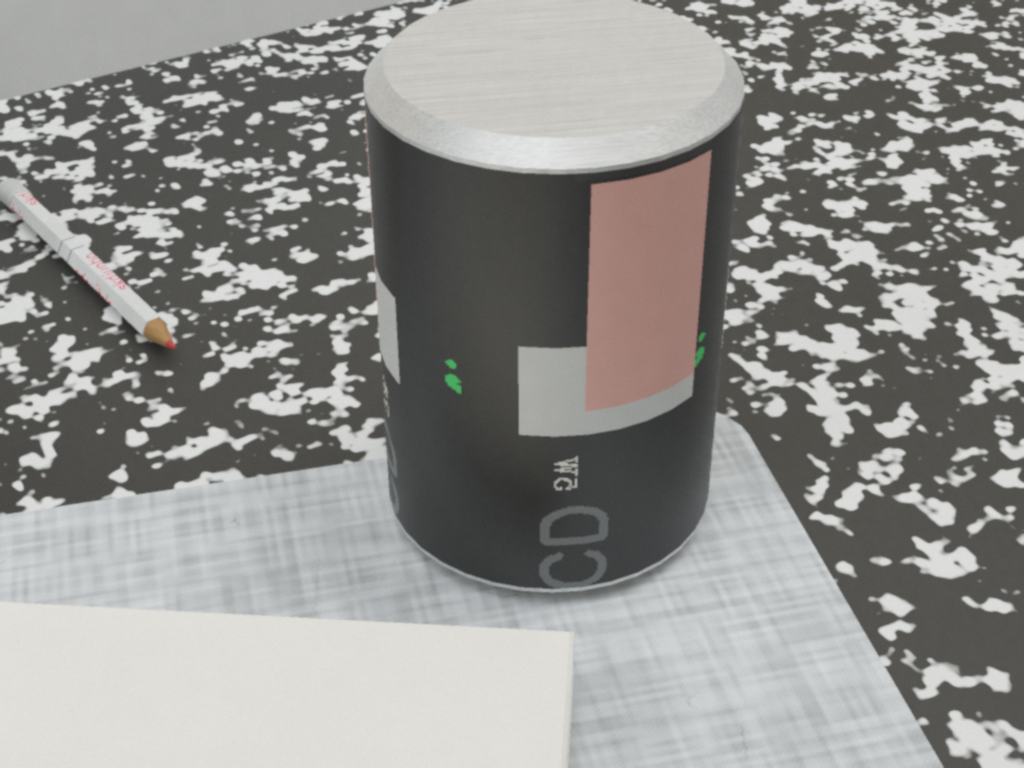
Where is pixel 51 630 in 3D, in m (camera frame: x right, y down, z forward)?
(-0.089, 0.048, 0.309)

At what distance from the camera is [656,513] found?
1.107ft

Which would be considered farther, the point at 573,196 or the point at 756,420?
the point at 756,420

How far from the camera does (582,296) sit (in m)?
0.297

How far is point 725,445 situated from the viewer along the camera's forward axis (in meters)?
0.388

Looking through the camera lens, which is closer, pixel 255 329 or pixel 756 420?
pixel 756 420

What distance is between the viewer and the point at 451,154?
0.285 metres

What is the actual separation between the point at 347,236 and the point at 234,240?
3.3 cm

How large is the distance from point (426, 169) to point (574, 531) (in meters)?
0.086

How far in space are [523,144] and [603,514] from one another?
8.6 centimetres

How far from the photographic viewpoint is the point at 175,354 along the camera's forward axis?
1.391 feet

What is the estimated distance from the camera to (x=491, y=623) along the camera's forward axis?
1.112 feet

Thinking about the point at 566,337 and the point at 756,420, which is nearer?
the point at 566,337

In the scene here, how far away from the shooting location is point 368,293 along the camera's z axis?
0.448 m

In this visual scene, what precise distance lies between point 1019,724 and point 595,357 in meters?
0.113

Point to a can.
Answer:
(551, 282)

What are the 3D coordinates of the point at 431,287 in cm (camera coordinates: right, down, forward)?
(-1.5, -1.8, 30.5)

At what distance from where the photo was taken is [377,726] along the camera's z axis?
11.39 inches
